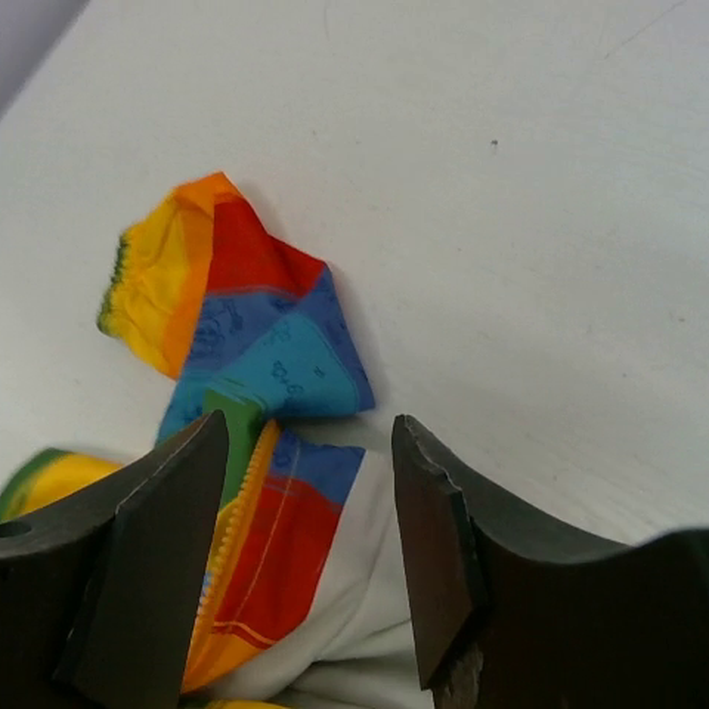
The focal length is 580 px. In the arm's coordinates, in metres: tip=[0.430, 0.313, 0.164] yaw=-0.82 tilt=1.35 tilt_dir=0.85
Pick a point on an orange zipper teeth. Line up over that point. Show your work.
Orange zipper teeth: pixel (222, 564)
Where the gripper would land: (446, 520)
Offset right in the image ≈ -0.061 m
Offset up in the image ≈ -0.026 m
Image right, in the arm's axes = (cos(yaw), sin(yaw)) = (cos(-0.82), sin(-0.82)) = (0.682, -0.731)
Image up, in the arm's axes = (-sin(yaw), cos(yaw)) = (0.731, 0.682)
Move = offset right × image right + offset up × image up = -0.061 × (0.682, -0.731) + (-0.026) × (0.731, 0.682) = (-0.061, 0.027) m
Goal = tip + move = (0.430, 0.313) + (-0.061, 0.027) = (0.369, 0.340) m
Distance to move = √((-0.061)² + 0.027²) = 0.067 m
Lined up before moving (within 0.02 m)? 0.067 ≥ 0.02, so no
